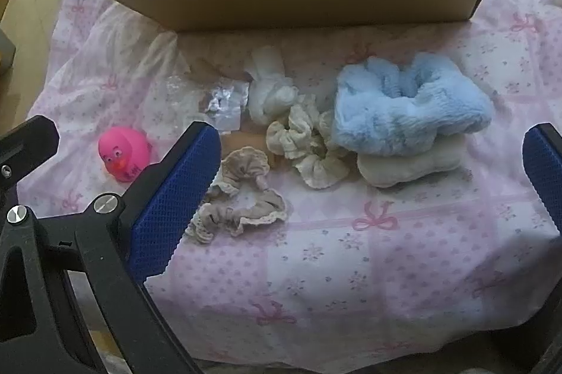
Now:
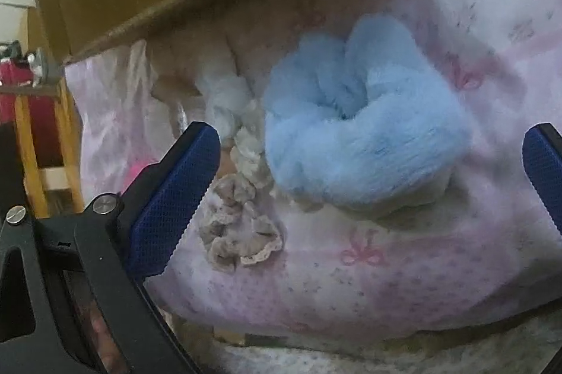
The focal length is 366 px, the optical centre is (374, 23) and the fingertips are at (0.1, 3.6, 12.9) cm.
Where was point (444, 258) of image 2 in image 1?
[447, 225]
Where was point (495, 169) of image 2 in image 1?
[489, 163]
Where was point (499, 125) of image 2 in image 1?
[494, 135]
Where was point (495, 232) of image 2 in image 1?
[489, 204]
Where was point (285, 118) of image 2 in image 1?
[359, 91]
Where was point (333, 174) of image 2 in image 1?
[395, 128]
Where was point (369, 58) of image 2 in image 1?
[432, 67]
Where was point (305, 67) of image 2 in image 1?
[373, 71]
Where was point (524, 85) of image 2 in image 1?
[512, 115]
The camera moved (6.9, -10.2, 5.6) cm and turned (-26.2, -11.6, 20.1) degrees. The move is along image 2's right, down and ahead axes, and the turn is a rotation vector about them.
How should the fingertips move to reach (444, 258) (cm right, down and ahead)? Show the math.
Match in image 1: (447, 225)
Lens distortion: large, but it has little effect on this depth
With the camera's turn undone = (447, 225) rotated by (26.2, 11.6, -20.1) degrees = (550, 3)
Parallax in y = 3 - 258 = -255 px
Pixels from centre = 3 - 23 = -20 px
Depth = (focal length · move down - pixels from centre · move ahead) / parallax = (366 · (-10.2) - (-20) · 5.6) / (-255) = (-3733.2 - (-112)) / (-255) = -3621.2 / (-255) = 14.2 cm
Right of the camera ≈ 3.3 cm
Down from the camera ≈ 10.9 cm
From the fingertips = (right, down, depth) - fingertips = (3.3, 10.9, 14.2) - (0.1, 3.6, 12.9) = (3.2, 7.3, 1.3) cm
Between the fingers? no
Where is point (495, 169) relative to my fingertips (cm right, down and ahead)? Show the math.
Match in image 1: (489, 163)
Lens distortion: large, but it has little effect on this depth
With the camera's turn undone = (489, 163) rotated by (26.2, 11.6, -20.1) degrees = (585, -67)
Parallax in y = -67 - 169 = -236 px
Pixels from centre = -67 - 23 = -90 px
Depth = (focal length · move down - pixels from centre · move ahead) / parallax = (366 · (-10.2) - (-90) · 5.6) / (-236) = (-3733.2 - (-504)) / (-236) = -3229.2 / (-236) = 13.7 cm
Right of the camera ≈ 5.0 cm
Down from the camera ≈ 6.0 cm
From the fingertips = (right, down, depth) - fingertips = (5.0, 6.0, 13.7) - (0.1, 3.6, 12.9) = (4.9, 2.4, 0.8) cm
Between the fingers? no
